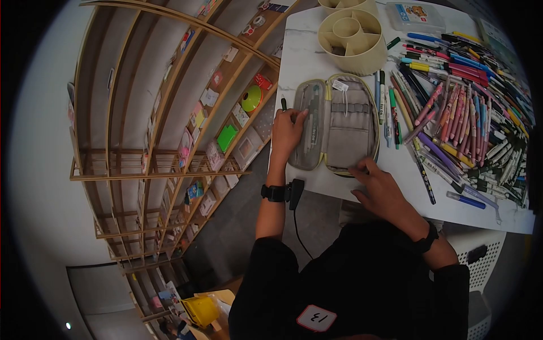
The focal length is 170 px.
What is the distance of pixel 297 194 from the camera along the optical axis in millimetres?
396

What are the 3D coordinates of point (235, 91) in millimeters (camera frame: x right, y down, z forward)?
(-272, -530, 1075)

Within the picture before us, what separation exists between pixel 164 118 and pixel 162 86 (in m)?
0.247

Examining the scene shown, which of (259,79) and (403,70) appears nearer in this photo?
(403,70)

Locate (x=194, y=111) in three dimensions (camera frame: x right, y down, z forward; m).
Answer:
(-0.500, -0.359, 0.953)

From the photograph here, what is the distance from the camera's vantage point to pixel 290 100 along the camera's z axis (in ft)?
1.489

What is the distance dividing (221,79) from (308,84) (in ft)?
1.956

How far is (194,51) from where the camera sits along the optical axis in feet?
2.124

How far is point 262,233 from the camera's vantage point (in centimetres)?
37.2

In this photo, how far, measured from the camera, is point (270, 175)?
1.242 ft

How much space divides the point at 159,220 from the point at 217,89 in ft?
5.258

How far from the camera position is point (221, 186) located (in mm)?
1633

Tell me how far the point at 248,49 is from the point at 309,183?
2.178 feet

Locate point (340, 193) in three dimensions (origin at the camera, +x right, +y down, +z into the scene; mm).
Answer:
(153, 56, 386)

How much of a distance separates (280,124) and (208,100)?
0.615 meters

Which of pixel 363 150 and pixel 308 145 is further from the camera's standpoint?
pixel 308 145

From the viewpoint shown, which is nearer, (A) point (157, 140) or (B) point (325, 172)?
(B) point (325, 172)

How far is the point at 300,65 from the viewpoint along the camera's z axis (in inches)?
16.91

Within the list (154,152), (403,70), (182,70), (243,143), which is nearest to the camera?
(403,70)

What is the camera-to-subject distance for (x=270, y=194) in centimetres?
36.8

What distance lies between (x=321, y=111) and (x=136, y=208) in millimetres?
1719

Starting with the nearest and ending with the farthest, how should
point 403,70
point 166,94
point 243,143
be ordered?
point 403,70 < point 166,94 < point 243,143

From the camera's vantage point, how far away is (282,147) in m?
0.364
